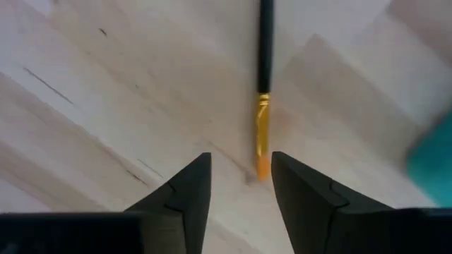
> What distance is the gold ferrule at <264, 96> from the robot's fingertips?
Approx. 4.4 cm
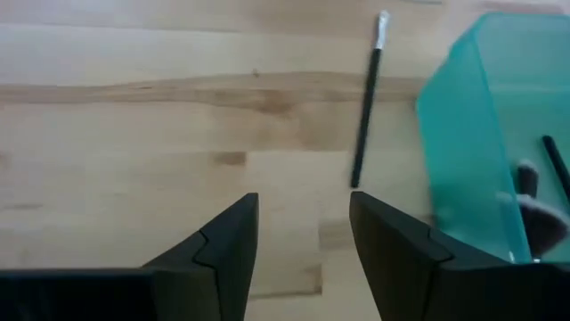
> What distance is the dark-handled brush at <385, 17> from the robot's fingertips?
Approx. 18.7 cm
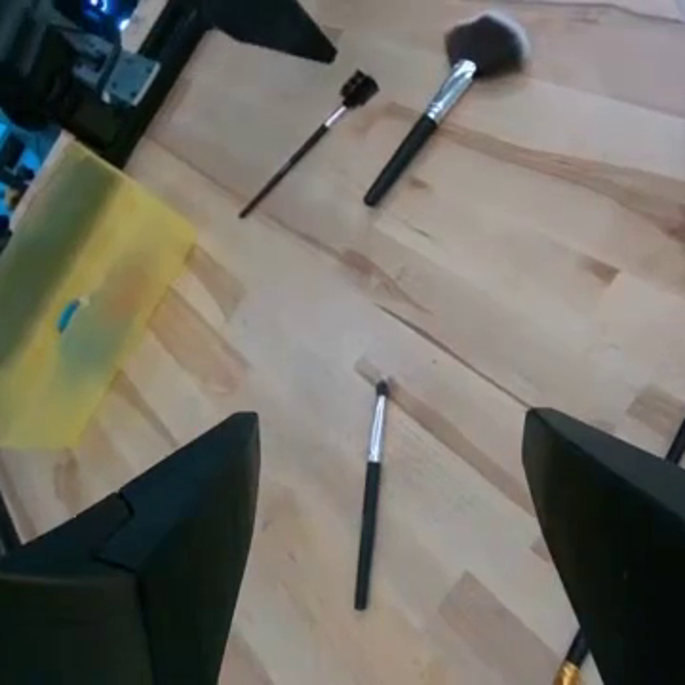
> What distance is the thin dark-handled brush at <678, 444> from the robot's fingertips?
Approx. 22.8 cm
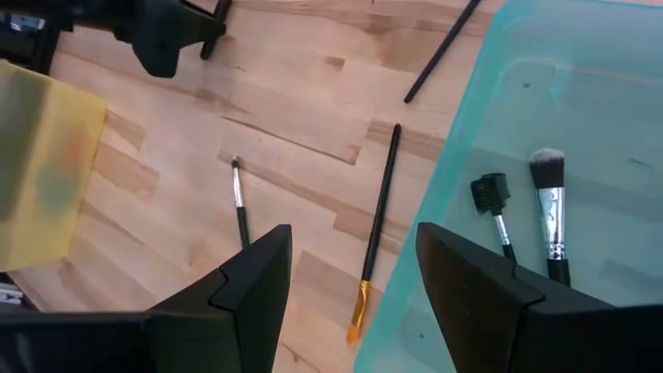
> What distance is the dark rod at <454, 31> from the robot's fingertips?
Approx. 22.4 cm
